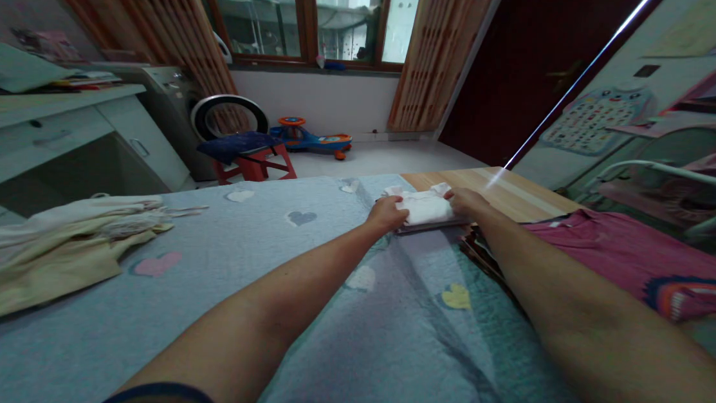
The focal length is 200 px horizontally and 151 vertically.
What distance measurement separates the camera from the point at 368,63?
1762 millimetres

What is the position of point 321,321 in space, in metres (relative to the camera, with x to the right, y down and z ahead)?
(-0.057, 0.244, 0.327)

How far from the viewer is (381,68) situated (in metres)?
1.767

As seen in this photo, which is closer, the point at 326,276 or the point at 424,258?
the point at 326,276

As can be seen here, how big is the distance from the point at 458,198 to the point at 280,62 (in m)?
2.113

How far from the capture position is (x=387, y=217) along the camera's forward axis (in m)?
0.352

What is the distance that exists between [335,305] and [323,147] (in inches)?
73.28

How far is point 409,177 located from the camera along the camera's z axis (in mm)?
677

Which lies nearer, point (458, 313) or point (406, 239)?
point (458, 313)

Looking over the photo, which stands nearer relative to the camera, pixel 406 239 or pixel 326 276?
pixel 326 276

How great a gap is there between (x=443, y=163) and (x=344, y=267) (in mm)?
1920

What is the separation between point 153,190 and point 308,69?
1.722 m

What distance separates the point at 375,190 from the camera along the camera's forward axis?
1.955 feet

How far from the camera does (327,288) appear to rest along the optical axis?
246 millimetres

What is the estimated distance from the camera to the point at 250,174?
102.4 cm

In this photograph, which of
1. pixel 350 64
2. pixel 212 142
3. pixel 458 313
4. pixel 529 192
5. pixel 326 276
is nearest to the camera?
pixel 326 276

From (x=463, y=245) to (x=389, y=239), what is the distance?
15.4 centimetres

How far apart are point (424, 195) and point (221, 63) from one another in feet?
6.108

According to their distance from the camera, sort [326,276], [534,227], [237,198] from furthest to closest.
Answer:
[237,198] > [534,227] > [326,276]

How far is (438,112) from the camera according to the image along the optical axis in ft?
7.276

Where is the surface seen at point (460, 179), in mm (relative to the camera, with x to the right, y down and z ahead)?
(353, -101, 690)

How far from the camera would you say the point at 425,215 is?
0.425 m

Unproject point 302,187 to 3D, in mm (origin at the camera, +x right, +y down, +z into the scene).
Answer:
(-178, -61, 638)
